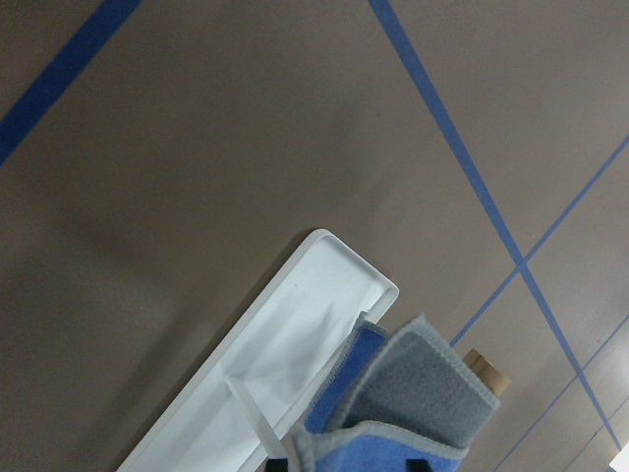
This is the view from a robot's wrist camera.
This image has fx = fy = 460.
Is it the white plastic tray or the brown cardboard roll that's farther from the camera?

Probably the white plastic tray.

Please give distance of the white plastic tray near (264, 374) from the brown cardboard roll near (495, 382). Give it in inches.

Estimated: 6.7 in.

